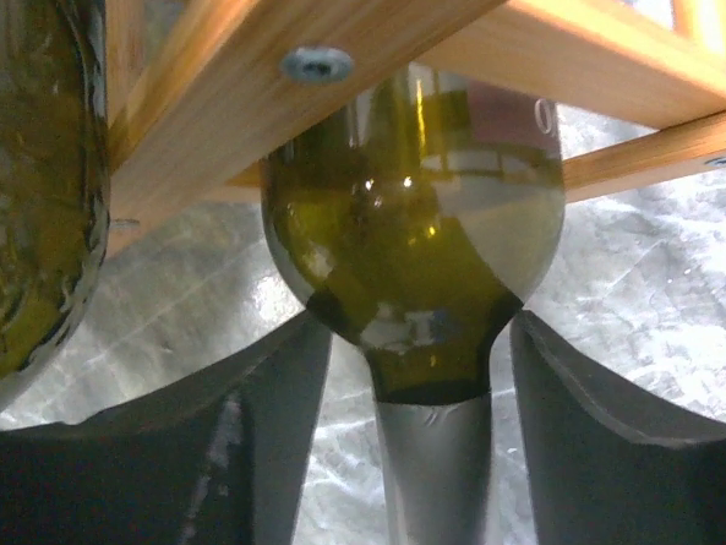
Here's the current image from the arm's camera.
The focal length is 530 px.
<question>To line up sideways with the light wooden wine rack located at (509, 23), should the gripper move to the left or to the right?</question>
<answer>right</answer>
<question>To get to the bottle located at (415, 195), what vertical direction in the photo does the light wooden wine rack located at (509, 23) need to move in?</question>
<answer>down</answer>
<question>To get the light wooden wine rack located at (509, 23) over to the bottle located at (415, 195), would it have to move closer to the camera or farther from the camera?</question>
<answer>farther</answer>
